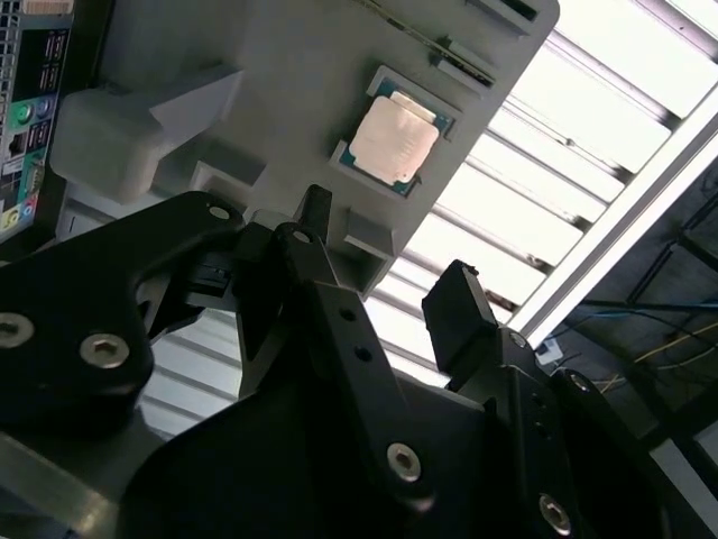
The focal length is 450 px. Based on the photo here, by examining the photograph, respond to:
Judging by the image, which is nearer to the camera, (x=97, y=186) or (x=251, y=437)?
(x=251, y=437)

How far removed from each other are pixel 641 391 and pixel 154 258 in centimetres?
160.7

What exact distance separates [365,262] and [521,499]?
24.2 cm

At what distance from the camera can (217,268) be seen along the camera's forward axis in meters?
0.102

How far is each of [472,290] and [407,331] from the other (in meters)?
0.223

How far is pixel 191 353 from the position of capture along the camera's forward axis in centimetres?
37.0

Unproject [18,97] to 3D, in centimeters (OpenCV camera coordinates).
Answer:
(-17.2, -8.6, 22.3)

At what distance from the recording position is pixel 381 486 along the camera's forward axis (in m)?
0.057

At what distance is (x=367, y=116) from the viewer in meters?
0.254

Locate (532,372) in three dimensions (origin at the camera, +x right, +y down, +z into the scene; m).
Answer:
(0.043, 0.026, 0.110)

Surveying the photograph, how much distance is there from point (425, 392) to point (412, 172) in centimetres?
20.1

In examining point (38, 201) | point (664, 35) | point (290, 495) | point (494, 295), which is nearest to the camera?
point (290, 495)

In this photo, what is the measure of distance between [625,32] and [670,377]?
5.069 feet

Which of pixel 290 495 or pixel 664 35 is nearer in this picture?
pixel 290 495

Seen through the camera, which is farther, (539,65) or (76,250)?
(539,65)

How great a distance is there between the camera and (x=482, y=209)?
30.3cm

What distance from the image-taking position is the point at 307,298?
0.088 meters

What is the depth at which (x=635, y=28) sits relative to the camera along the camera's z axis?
249 millimetres

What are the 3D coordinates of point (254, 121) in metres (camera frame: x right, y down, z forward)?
(-0.063, -0.089, 0.270)

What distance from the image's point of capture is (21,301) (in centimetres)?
6.3

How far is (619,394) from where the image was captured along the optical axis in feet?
4.792

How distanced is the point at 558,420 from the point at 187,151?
0.868 ft

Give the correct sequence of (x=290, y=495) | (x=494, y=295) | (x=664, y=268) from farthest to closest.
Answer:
(x=664, y=268) → (x=494, y=295) → (x=290, y=495)
